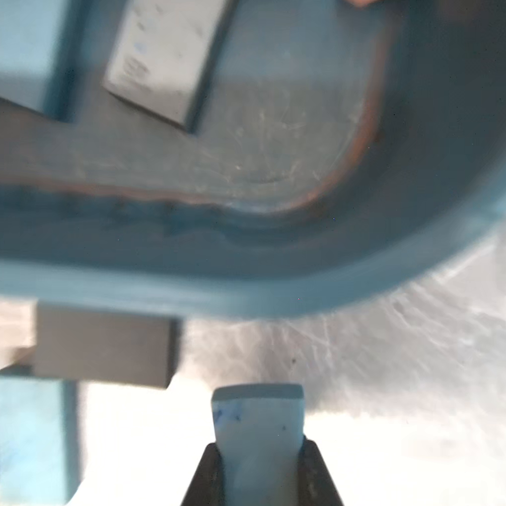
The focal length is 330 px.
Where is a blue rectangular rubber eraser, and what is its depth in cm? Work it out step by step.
Location: (34, 404)
Opposite edges: (32, 376), (38, 504)
Size in pixels = √((38 − 32)² + (504 − 376)²) = 128 px
Actual size ≈ 4.4 cm
Depth = focal length × actual size ÷ size in pixels = 330 × 4.4 ÷ 128 = 11.3 cm
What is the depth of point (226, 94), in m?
0.104
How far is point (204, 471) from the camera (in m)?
0.081
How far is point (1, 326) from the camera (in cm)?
12.0
